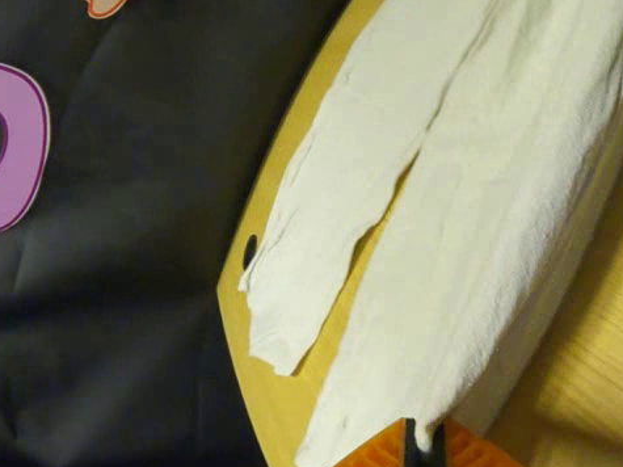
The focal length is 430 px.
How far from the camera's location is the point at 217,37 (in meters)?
0.559

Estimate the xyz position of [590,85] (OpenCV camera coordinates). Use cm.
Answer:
(9.0, -6.0, 11.1)

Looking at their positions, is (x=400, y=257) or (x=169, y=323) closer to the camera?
(x=400, y=257)

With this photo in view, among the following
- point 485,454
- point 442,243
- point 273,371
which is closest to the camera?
point 485,454

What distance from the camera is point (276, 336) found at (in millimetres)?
401

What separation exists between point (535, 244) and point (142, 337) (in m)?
0.705

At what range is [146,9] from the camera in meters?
0.496

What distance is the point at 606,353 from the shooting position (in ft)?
0.379

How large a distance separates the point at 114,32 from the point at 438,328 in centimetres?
59.9

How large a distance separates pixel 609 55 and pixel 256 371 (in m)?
0.445

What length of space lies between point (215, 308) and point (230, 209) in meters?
0.210

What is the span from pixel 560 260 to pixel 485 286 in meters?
0.031

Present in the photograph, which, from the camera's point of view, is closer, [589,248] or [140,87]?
[589,248]

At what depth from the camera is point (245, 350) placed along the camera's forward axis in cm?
49.4

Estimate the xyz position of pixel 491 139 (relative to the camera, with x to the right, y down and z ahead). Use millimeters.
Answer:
(93, -58, 203)

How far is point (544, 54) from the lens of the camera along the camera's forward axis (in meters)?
0.180

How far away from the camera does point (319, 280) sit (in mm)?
348

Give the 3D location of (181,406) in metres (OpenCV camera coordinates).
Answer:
(-0.271, 0.363, 0.726)

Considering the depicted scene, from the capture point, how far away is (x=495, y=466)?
91 mm

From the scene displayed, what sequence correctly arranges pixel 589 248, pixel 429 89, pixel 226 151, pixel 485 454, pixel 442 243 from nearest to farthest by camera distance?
1. pixel 485 454
2. pixel 589 248
3. pixel 442 243
4. pixel 429 89
5. pixel 226 151

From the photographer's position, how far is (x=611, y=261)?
0.124 metres

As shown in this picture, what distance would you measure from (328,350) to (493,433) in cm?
16.9
